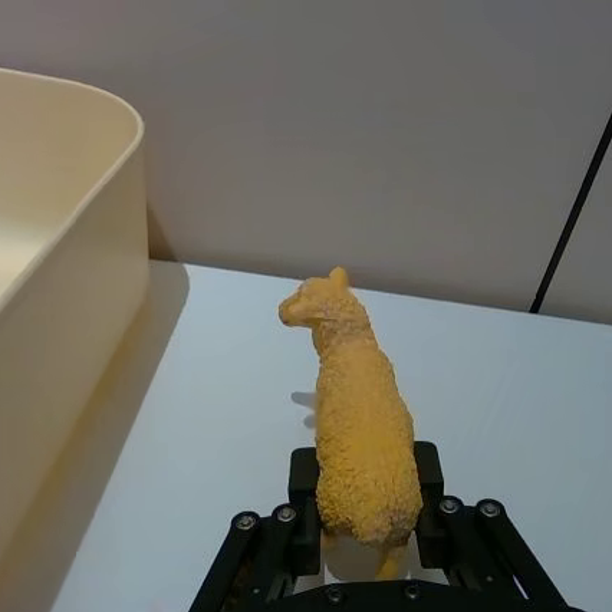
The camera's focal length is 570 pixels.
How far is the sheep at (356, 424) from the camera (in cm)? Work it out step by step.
Physical size ≈ 2.8 cm
Edge pixels: (315, 432), (410, 415)
Apparent size = √((410 − 315)² + (432 − 415)²) = 97 px
Depth = focal length × physical size / apparent size = 570 × 2.8 / 97 = 16.5 cm
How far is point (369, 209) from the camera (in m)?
0.264
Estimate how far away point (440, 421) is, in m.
0.231
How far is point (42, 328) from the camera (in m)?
0.152
